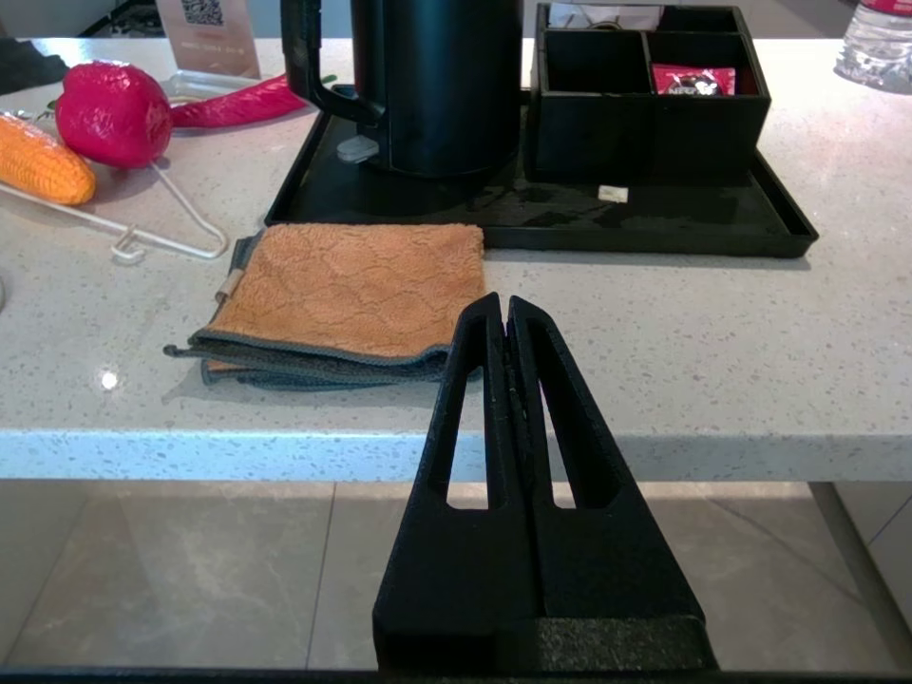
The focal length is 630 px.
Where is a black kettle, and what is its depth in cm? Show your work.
Pixel: (431, 105)
Edges: (291, 88), (519, 88)
Span in the image = 519 - 291 = 228 px
Physical span ≈ 16.7 cm
Depth = focal length × physical span / span in the image = 630 × 16.7 / 228 = 46.1 cm
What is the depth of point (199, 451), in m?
0.299
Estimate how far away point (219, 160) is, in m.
0.503
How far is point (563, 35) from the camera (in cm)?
50.0
